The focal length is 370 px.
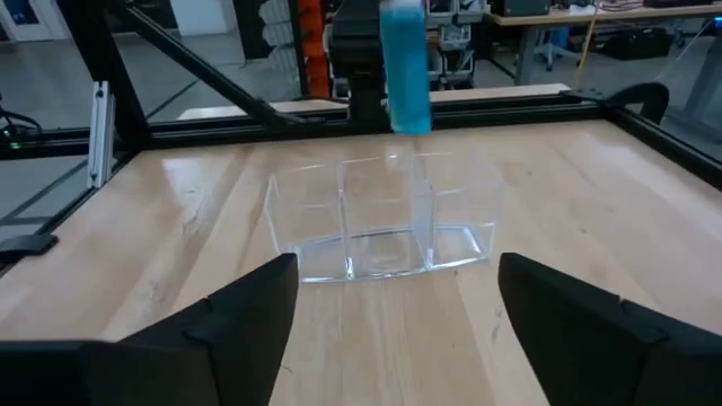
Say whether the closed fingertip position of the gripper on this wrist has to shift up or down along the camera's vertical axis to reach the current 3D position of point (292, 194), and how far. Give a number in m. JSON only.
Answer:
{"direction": "up", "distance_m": 0.031}

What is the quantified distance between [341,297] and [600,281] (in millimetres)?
209

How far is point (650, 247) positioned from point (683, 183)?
14.0 centimetres

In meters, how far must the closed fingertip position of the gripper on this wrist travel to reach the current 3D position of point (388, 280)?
0.20

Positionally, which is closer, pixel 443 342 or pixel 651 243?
pixel 443 342

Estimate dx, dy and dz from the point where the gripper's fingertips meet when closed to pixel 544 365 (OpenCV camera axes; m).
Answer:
(0.032, 0.019, -0.024)

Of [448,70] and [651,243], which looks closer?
[651,243]

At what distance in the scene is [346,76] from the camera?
519 millimetres

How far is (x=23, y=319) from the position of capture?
29.5 centimetres

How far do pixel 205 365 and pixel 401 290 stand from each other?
25.0cm

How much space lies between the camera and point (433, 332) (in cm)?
26.2

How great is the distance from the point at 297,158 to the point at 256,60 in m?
3.97

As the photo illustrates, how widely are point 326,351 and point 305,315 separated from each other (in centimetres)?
3.7

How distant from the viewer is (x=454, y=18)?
1.84 meters

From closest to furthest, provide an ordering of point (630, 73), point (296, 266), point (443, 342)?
point (296, 266), point (443, 342), point (630, 73)

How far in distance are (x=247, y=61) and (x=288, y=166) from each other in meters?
3.98

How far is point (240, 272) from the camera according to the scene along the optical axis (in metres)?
0.33

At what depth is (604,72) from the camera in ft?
10.59

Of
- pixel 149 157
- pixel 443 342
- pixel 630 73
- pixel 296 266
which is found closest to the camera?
pixel 296 266

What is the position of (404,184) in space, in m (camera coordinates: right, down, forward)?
(0.049, -0.025, 0.433)

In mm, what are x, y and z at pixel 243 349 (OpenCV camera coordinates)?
(-23, 28, 70)

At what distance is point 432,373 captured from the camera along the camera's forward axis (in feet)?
0.78

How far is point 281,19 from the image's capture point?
2296 mm

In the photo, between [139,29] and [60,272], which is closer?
[60,272]

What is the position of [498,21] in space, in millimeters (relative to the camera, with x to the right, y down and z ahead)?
(691, -938, 1861)

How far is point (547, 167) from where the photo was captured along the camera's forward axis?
0.45 metres

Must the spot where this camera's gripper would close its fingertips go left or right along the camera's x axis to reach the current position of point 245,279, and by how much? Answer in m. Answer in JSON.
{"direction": "left", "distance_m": 0.038}
